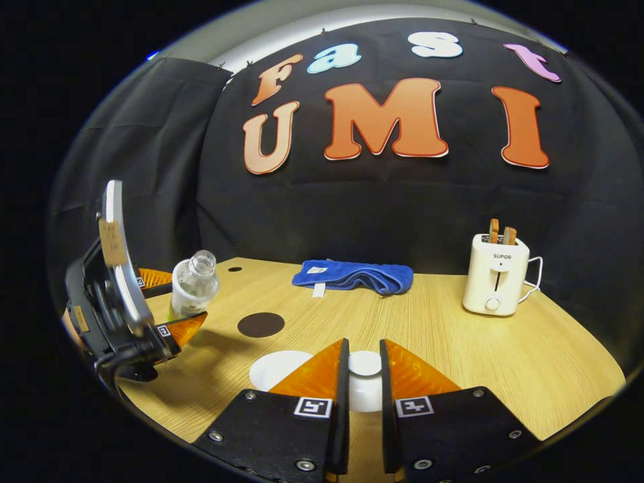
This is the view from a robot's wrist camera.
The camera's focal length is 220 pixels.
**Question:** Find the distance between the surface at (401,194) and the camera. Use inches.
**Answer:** 21.3

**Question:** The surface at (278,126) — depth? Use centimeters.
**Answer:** 71.1

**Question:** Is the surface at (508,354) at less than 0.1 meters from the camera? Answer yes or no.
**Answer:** no

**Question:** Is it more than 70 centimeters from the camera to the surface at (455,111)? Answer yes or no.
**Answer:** no

